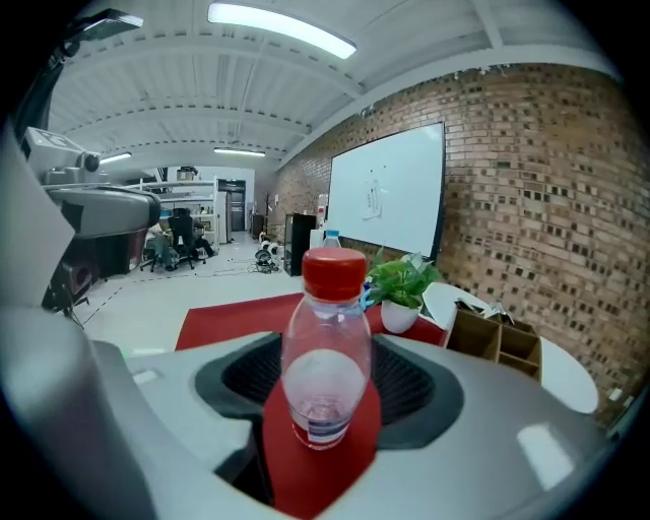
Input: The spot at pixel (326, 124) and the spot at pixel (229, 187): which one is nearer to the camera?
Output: the spot at pixel (326, 124)
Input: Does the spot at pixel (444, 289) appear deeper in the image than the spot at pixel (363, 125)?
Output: nope
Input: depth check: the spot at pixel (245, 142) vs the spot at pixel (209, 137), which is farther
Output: the spot at pixel (245, 142)
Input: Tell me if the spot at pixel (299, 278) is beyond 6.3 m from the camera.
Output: nope
